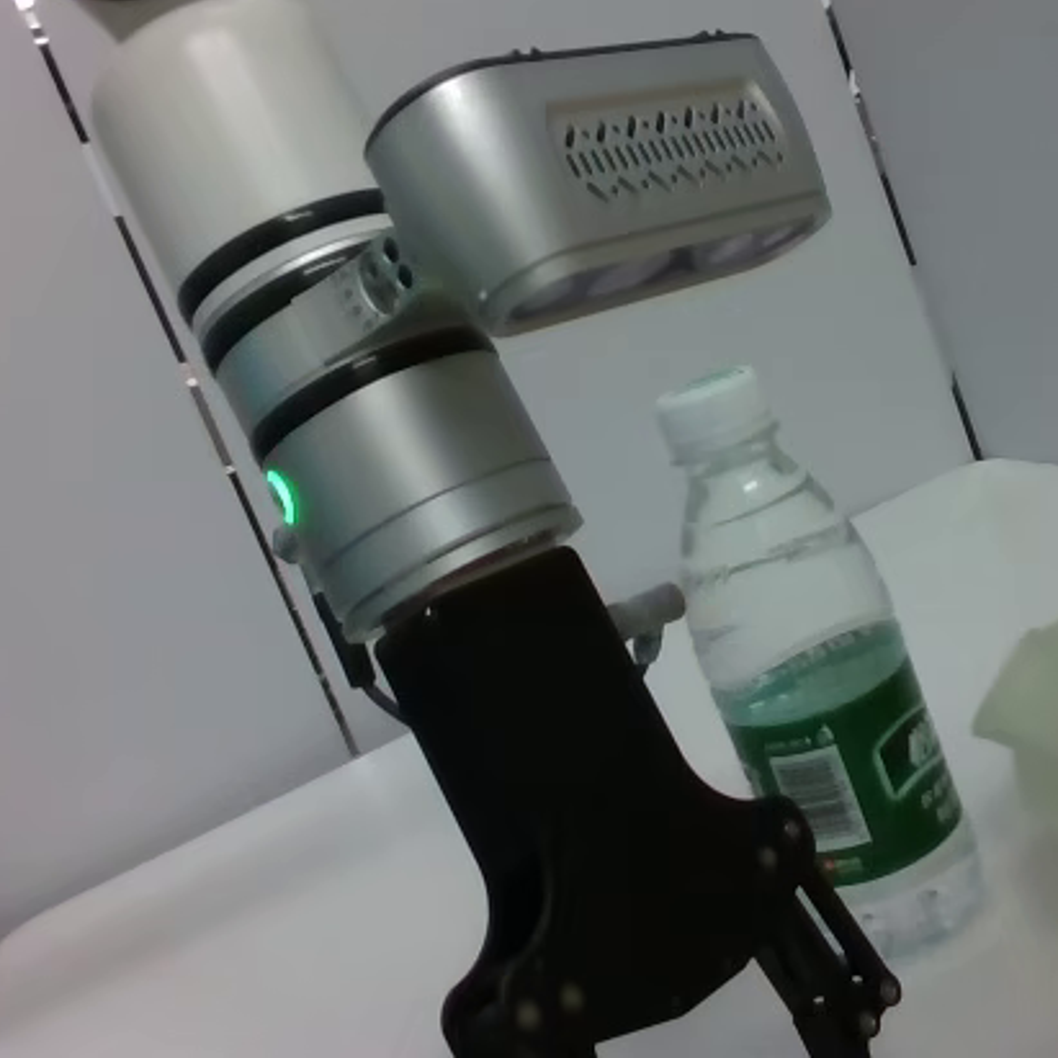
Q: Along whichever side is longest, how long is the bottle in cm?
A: Around 18 centimeters.
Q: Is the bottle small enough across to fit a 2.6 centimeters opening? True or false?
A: False.
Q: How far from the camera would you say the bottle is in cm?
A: Around 45 centimeters.
